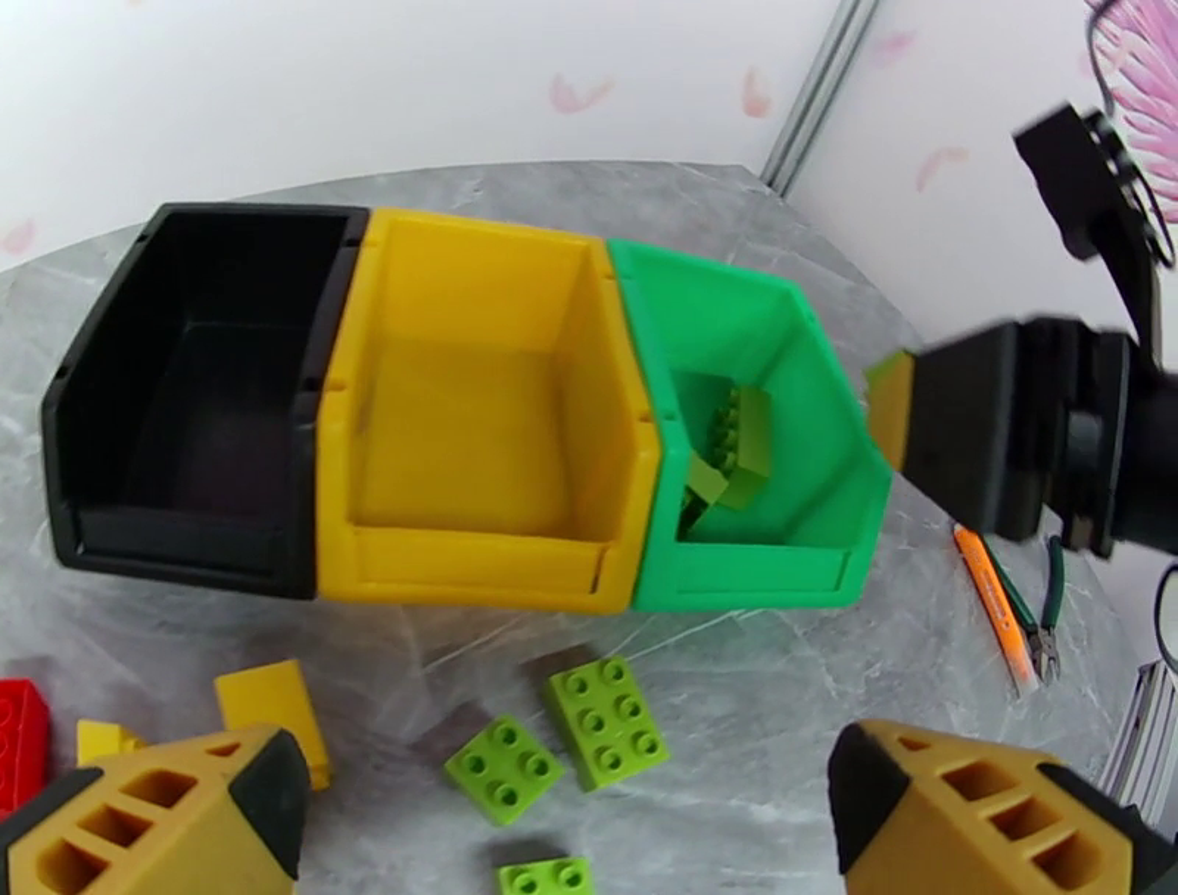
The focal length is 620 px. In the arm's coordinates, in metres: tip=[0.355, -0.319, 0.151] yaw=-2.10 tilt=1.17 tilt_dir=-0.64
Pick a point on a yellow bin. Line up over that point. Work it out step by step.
Yellow bin: at (471, 568)
Going straight down, the gripper lands at: (474, 826)
Offset right in the picture ≈ -0.011 m
Offset up in the picture ≈ 0.090 m
Picture right, in the arm's axes = (cos(yaw), sin(yaw)) = (cos(-2.10), sin(-2.10)) = (-0.505, -0.863)
Picture up, in the arm's axes = (-sin(yaw), cos(yaw)) = (0.863, -0.505)
Move = offset right × picture right + offset up × picture up = -0.011 × (-0.505, -0.863) + 0.090 × (0.863, -0.505) = (0.083, -0.036) m
Target = tip + move = (0.355, -0.319) + (0.083, -0.036) = (0.438, -0.355) m
Distance to move = √(0.083² + (-0.036)²) = 0.090 m
Lined up before moving (within 0.02 m)? 0.090 ≥ 0.02, so no
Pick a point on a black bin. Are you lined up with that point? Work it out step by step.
Black bin: at (192, 546)
Going straight down, the gripper lands at: (474, 826)
Offset right in the picture ≈ -0.118 m
Offset up in the picture ≈ 0.079 m
Picture right, in the arm's axes = (cos(yaw), sin(yaw)) = (cos(-2.10), sin(-2.10)) = (-0.505, -0.863)
Picture up, in the arm's axes = (-sin(yaw), cos(yaw)) = (0.863, -0.505)
Move = offset right × picture right + offset up × picture up = -0.118 × (-0.505, -0.863) + 0.079 × (0.863, -0.505) = (0.128, 0.062) m
Target = tip + move = (0.355, -0.319) + (0.128, 0.062) = (0.483, -0.257) m
Distance to move = √(0.128² + 0.062²) = 0.142 m
Lined up (within 0.02 m)? 0.142 ≥ 0.02, so no
